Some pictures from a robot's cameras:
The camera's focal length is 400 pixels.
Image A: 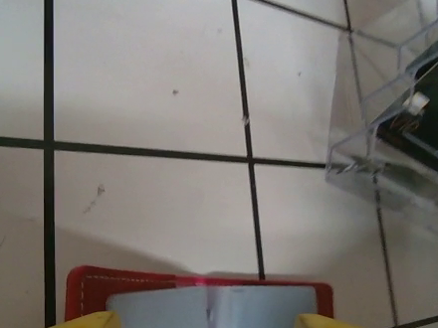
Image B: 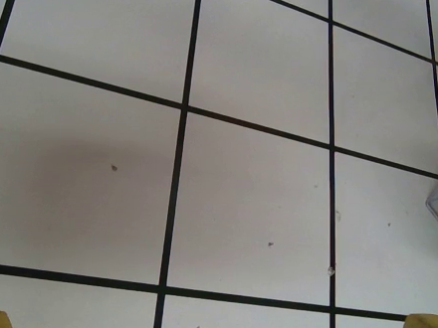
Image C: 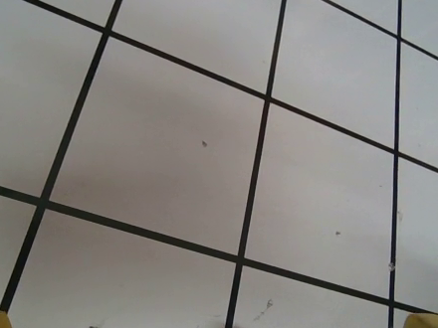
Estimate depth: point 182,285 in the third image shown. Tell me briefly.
Its depth is about 18.4 centimeters.
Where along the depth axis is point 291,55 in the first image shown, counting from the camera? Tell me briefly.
Its depth is about 24.5 centimeters.
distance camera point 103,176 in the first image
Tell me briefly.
Close to 16.2 centimeters.
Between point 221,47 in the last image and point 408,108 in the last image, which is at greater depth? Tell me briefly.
Point 408,108 in the last image, it's more distant.
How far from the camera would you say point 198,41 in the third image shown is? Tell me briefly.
Roughly 23.6 centimeters from the viewpoint.
